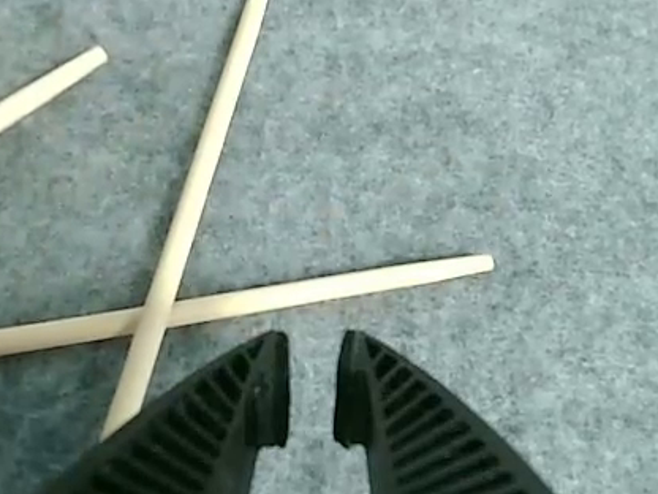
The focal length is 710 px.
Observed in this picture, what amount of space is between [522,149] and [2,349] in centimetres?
14.1

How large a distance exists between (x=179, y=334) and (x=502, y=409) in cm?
7.8

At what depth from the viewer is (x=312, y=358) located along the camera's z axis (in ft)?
0.544

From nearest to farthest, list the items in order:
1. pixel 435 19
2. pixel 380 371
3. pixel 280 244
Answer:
pixel 380 371
pixel 280 244
pixel 435 19

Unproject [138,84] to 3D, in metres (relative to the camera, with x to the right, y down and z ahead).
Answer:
(-0.049, -0.041, 0.181)

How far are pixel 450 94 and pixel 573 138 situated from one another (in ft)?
0.127

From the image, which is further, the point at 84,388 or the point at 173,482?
the point at 84,388

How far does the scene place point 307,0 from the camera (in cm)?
20.3

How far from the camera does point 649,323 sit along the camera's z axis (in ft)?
0.618

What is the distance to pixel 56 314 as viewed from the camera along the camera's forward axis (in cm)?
15.6

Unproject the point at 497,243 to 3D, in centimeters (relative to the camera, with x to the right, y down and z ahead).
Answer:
(4.4, -0.1, 18.7)

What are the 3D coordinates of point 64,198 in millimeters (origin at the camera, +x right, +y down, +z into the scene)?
(-61, -11, 166)

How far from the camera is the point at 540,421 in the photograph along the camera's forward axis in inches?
6.77

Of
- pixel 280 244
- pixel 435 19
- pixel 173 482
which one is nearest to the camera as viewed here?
pixel 173 482

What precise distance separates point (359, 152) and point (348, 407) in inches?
3.43

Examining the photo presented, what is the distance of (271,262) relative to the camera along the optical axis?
0.172 metres

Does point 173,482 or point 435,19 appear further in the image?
point 435,19

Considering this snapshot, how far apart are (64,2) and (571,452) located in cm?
17.0

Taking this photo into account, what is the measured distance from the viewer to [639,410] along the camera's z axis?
179 millimetres

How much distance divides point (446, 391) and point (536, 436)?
7.1 centimetres

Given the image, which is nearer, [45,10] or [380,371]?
[380,371]

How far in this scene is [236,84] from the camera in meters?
0.186

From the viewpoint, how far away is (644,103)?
0.715 feet
